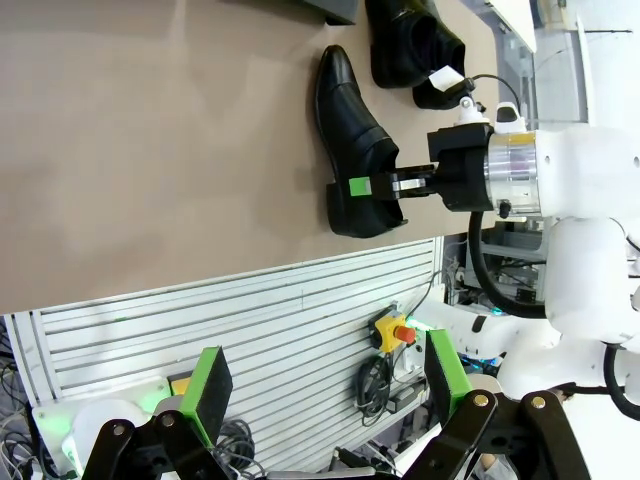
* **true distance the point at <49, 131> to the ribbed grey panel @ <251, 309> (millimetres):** 452
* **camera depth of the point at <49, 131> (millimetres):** 272
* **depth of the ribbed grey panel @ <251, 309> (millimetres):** 638
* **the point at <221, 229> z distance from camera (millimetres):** 426
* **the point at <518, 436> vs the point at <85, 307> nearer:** point at <518, 436>
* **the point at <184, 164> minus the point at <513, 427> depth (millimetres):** 295
